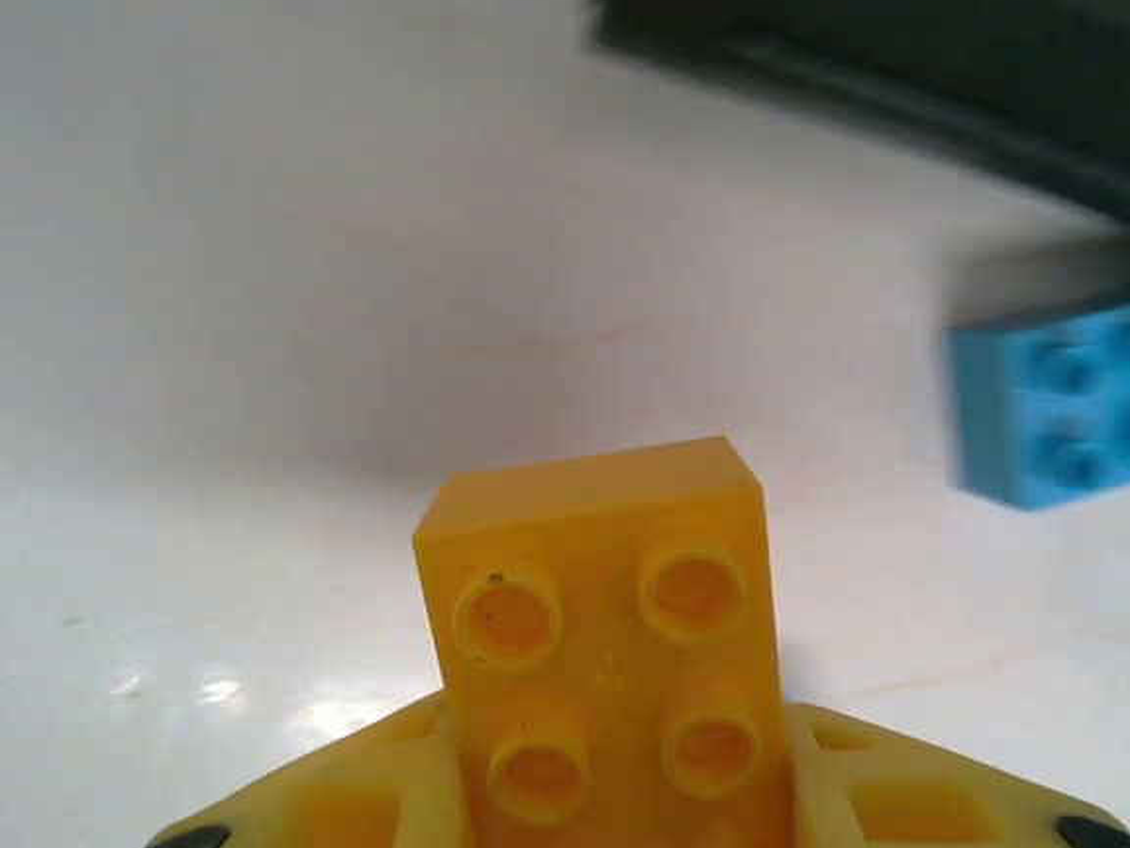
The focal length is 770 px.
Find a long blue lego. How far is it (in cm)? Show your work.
Position in the image: (1119, 385)
Endpoints: (1095, 310), (1126, 484)
Apparent size = √((1126 - 1095)² + (484 - 310)²) = 177 px
Physical size ≈ 3.1 cm
Distance = focal length · physical size / apparent size = 770 · 3.1 / 177 = 13.5 cm
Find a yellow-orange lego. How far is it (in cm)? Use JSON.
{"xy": [597, 642], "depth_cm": 7.6}
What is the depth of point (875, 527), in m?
0.147
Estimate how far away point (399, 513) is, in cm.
12.8
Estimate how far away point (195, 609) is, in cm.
12.4
